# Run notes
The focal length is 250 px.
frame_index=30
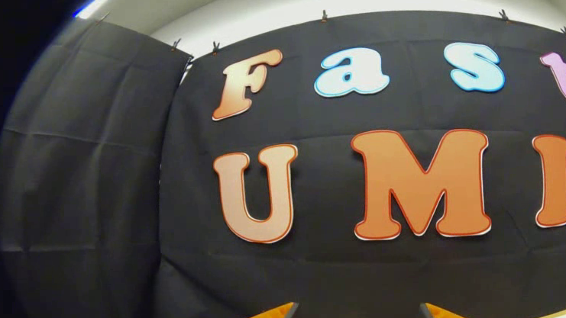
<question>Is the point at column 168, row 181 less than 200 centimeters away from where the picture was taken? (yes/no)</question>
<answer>Yes.</answer>
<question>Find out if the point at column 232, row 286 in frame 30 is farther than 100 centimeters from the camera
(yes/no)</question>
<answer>No.</answer>
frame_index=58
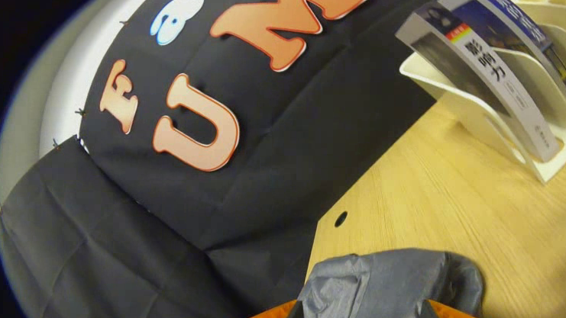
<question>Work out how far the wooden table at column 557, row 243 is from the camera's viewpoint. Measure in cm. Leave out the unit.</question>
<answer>11.0</answer>
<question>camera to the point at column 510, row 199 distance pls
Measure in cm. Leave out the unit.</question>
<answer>20.8</answer>
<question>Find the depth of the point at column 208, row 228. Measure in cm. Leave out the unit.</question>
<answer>102.7</answer>
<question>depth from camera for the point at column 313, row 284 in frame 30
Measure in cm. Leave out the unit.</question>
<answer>65.2</answer>
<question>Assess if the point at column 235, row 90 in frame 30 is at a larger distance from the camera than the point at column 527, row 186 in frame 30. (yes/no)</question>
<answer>Yes.</answer>
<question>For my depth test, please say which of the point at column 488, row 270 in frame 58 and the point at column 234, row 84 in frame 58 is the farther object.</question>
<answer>point at column 234, row 84 in frame 58</answer>
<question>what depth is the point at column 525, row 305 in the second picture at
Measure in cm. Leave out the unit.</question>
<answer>10.0</answer>
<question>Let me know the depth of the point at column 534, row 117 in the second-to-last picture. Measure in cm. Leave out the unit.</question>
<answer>44.8</answer>
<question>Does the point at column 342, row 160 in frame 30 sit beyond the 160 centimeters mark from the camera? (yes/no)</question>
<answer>No.</answer>
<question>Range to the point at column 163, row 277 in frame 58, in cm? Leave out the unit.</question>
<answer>83.9</answer>
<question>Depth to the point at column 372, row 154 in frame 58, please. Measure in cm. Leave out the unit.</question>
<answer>72.9</answer>
